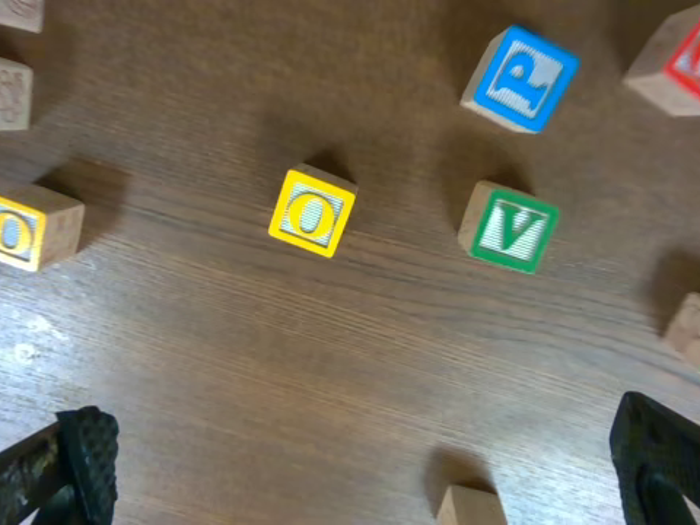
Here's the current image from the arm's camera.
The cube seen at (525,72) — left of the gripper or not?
nope
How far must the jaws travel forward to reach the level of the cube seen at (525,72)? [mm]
124
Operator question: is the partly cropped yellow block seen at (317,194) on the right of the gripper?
nope
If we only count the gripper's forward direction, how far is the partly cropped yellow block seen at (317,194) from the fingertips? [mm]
121
